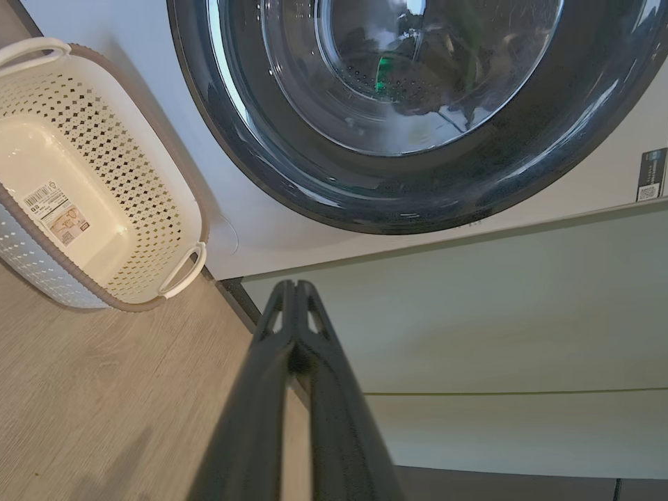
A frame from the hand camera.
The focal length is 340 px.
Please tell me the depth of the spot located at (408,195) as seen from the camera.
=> Roughly 438 mm.
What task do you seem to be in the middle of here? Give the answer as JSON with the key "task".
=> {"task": "doing laundry"}
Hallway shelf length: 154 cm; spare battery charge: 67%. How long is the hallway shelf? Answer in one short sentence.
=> The hallway shelf is 154 cm long.
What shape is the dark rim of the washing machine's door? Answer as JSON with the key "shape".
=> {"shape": "round"}
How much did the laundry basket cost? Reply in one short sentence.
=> I can't tell the basket's price from this photo.
